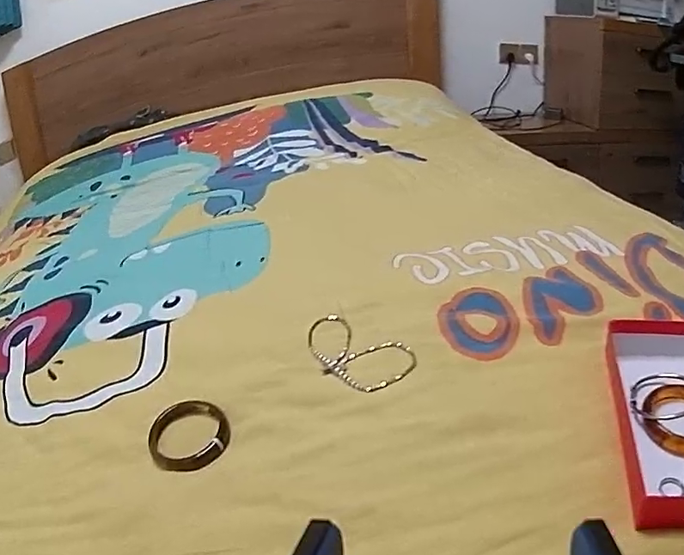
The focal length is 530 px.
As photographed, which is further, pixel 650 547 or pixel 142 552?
pixel 142 552

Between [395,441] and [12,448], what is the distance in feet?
1.376

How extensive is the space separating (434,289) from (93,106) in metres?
1.620

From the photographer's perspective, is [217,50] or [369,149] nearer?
[369,149]

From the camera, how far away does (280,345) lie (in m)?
0.523

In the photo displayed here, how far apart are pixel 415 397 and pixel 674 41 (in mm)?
1632

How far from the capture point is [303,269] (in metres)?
0.679

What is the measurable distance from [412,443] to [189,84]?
167.3 centimetres

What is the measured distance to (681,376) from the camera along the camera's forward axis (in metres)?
0.384

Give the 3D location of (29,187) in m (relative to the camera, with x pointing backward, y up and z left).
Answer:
(-1.427, 0.326, 0.978)

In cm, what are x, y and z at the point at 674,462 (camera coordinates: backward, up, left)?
(-32.0, -13.2, -24.8)

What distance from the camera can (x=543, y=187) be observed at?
2.914 ft

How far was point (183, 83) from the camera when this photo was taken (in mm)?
1710

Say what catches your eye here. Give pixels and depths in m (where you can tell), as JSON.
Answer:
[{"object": "dark bangle", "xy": [190, 436]}, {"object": "gold chain", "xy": [362, 359]}, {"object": "wooden headboard", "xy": [225, 45], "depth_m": 1.687}]

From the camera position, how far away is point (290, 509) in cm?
35.1

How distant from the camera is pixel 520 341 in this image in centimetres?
47.8

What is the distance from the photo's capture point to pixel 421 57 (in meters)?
1.811

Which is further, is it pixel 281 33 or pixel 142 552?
pixel 281 33
